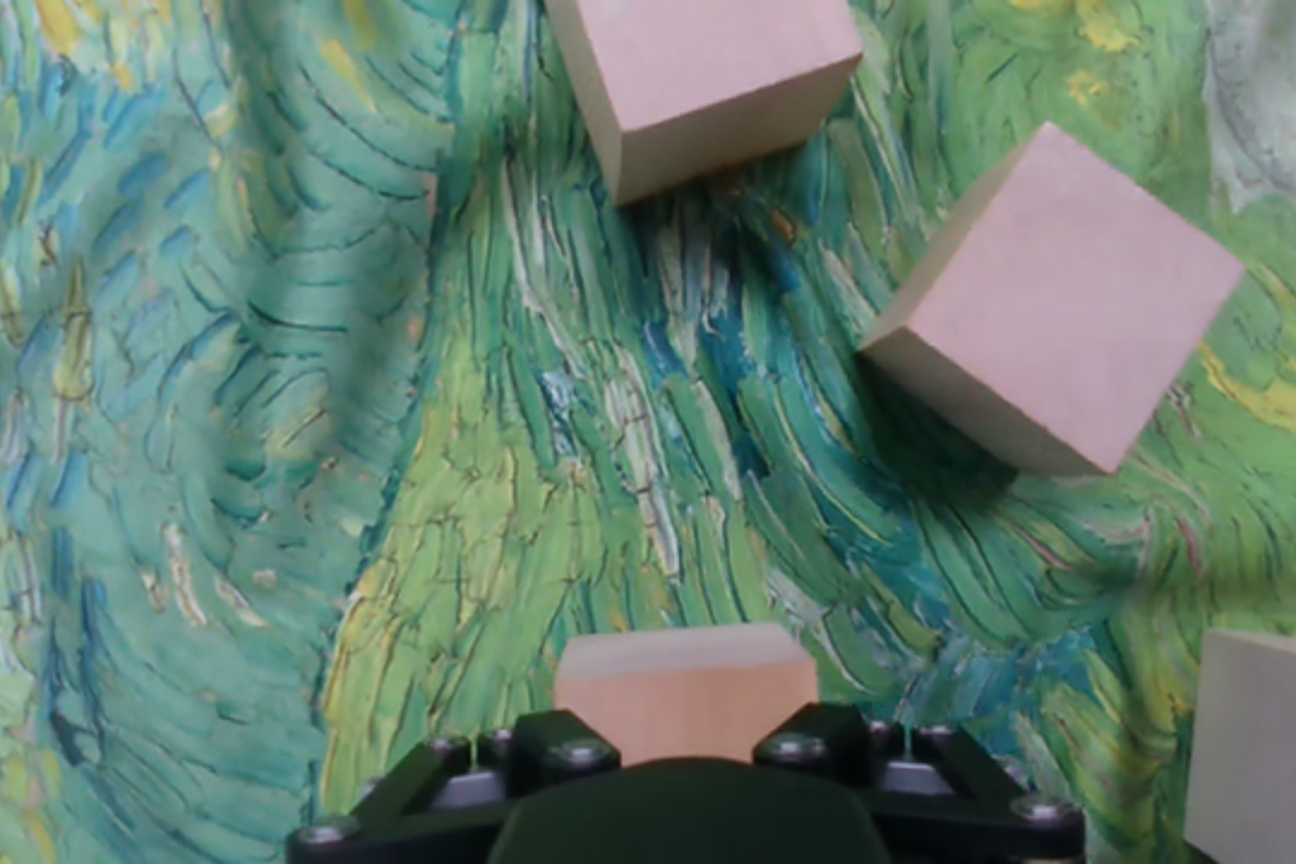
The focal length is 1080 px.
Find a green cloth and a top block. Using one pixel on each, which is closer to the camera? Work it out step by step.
Green cloth: pixel (392, 416), depth ≈ 28.8 cm
Top block: pixel (1042, 325), depth ≈ 24.1 cm
Depths: 24.1 < 28.8
Answer: top block
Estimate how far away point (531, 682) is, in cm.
28.7
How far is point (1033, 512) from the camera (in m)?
0.281
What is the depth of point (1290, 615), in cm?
29.9
